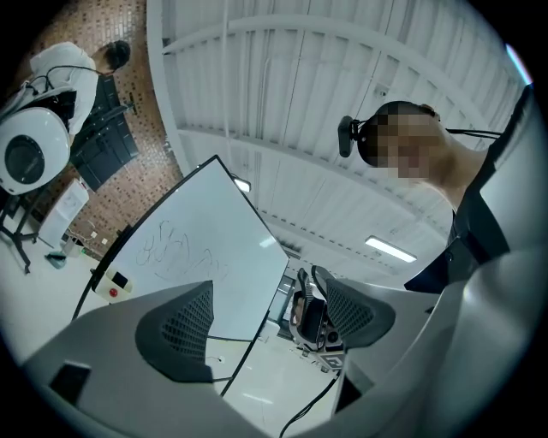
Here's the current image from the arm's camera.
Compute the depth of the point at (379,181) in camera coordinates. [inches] Close to 58 inches.
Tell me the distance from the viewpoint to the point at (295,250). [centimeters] Estimated at 405 centimeters.
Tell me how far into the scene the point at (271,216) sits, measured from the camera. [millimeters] Looks like 3281 millimeters.
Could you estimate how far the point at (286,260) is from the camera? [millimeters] The depth is 1326 millimeters.
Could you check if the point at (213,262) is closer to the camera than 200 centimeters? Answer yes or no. Yes
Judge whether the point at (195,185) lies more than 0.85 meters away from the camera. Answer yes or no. No
